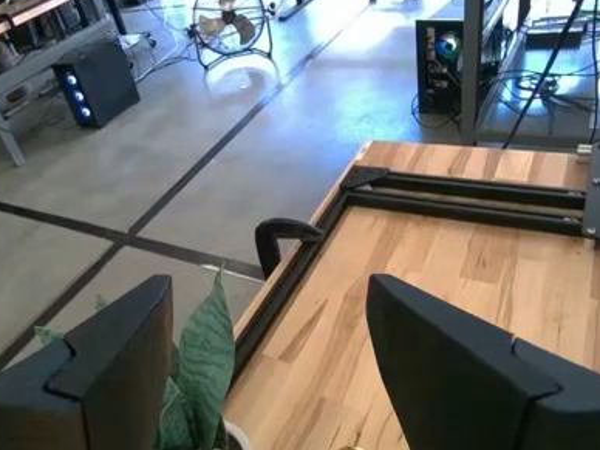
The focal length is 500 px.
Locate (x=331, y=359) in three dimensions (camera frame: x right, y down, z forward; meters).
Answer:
(0.034, 0.154, 0.590)

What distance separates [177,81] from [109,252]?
85.54 inches

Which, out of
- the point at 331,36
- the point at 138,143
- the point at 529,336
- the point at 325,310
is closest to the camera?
the point at 529,336

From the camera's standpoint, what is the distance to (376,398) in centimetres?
54.4

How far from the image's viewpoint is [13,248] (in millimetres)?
2478

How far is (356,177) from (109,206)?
2.151 m

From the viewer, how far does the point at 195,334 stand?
379 mm

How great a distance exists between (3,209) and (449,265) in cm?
293.9

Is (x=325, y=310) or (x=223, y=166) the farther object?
(x=223, y=166)

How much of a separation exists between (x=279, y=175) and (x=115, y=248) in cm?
91.1

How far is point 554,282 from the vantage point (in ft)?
2.084

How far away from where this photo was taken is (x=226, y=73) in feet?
13.063

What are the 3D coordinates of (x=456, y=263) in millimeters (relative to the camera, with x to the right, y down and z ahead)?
(199, 49, 683)

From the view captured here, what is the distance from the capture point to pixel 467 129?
7.161 feet

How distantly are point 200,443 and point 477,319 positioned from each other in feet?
1.216

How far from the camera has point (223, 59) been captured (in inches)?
166.86

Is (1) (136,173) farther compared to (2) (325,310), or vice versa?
(1) (136,173)

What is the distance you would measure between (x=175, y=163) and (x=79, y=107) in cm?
112.3

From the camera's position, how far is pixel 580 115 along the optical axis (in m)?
2.354

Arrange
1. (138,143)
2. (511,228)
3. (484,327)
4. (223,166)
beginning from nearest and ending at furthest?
(484,327)
(511,228)
(223,166)
(138,143)

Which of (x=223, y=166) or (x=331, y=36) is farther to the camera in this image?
(x=331, y=36)

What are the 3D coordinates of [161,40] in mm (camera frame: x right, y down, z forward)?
(-1383, -1843, 4816)

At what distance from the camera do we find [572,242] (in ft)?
2.242
